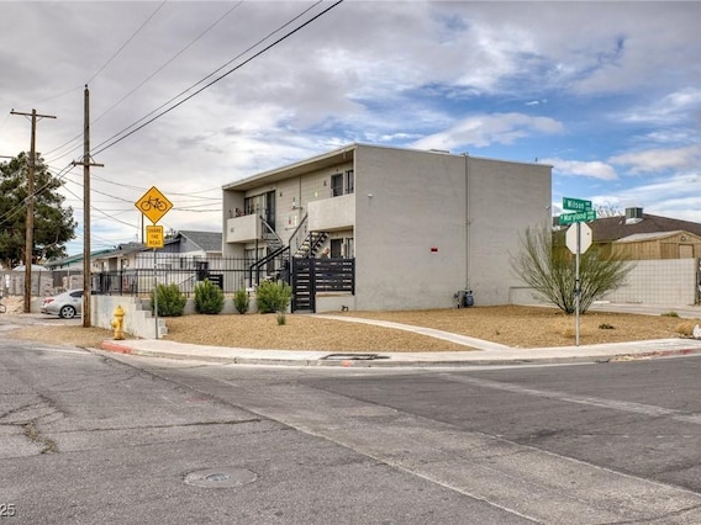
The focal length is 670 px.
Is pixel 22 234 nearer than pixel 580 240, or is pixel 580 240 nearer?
pixel 580 240

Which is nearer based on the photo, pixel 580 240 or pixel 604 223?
pixel 580 240

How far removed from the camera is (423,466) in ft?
20.9

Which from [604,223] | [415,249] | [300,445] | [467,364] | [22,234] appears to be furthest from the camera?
[22,234]

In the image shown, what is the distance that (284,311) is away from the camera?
78.1ft

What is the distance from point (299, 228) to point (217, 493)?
28.4 meters

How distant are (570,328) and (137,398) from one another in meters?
13.6

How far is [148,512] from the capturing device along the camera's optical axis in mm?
4986

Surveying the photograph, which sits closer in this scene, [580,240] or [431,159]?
[580,240]

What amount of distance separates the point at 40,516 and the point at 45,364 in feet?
34.2

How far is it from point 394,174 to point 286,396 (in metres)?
19.1

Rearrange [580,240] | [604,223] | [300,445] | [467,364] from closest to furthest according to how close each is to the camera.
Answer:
[300,445], [467,364], [580,240], [604,223]

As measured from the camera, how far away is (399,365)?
47.5ft

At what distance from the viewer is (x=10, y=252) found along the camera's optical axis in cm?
6600

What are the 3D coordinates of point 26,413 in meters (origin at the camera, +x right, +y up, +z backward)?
(-4.32, -2.02, -8.84)

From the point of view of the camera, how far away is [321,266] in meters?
26.8

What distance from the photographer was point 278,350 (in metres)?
16.6

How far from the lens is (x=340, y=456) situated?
21.9 feet

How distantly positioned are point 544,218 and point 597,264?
972 centimetres

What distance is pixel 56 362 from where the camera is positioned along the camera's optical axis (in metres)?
14.6

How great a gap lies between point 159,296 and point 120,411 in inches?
543

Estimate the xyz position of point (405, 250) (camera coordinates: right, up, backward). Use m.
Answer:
(2.36, 0.50, -28.68)

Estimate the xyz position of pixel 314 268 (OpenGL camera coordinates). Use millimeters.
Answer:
(-1449, -220, -26497)
